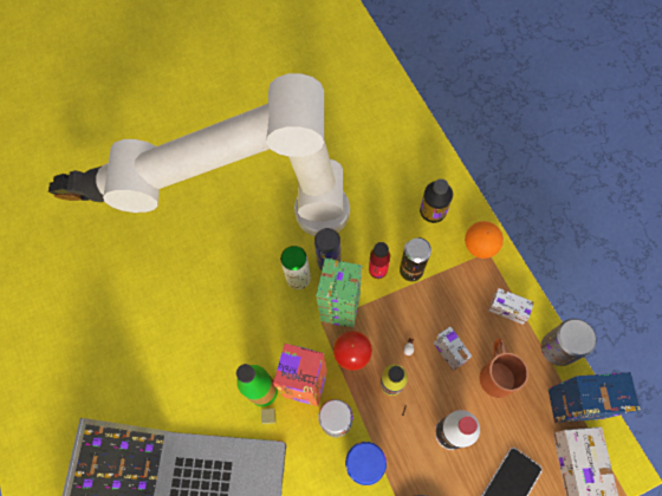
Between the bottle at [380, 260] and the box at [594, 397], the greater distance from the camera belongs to the bottle.
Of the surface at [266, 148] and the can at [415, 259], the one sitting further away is the can at [415, 259].
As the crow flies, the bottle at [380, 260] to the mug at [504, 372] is 34.1 cm.
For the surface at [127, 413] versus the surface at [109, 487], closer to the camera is the surface at [109, 487].
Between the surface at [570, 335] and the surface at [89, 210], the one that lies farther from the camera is the surface at [89, 210].
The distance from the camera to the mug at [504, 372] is 120.1 cm.
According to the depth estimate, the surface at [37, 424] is 119.2 cm from the camera.
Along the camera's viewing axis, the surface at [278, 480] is 113.1 cm out.
